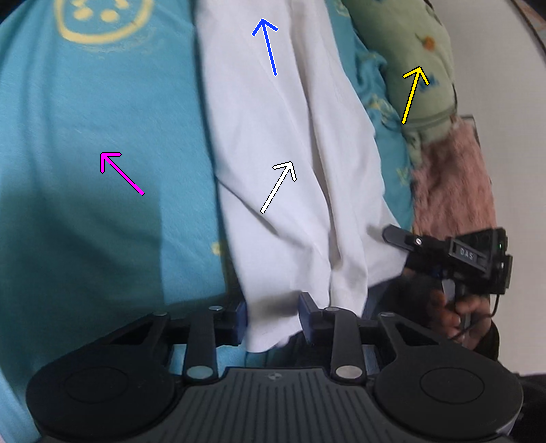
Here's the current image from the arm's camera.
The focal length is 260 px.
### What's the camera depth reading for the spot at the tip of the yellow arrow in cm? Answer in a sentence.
The camera is 42.2 cm from the spot at the tip of the yellow arrow.

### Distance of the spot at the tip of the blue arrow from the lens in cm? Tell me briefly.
Somewhere near 15.5 cm.

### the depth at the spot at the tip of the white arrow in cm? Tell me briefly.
Looks like 16.5 cm.

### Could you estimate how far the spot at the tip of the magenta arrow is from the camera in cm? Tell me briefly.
Estimated at 10.0 cm.

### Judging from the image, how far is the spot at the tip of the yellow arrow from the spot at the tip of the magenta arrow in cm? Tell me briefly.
Looks like 63.9 cm.

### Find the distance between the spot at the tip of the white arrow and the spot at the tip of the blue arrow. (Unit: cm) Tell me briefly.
About 13.5 cm, straight-line.

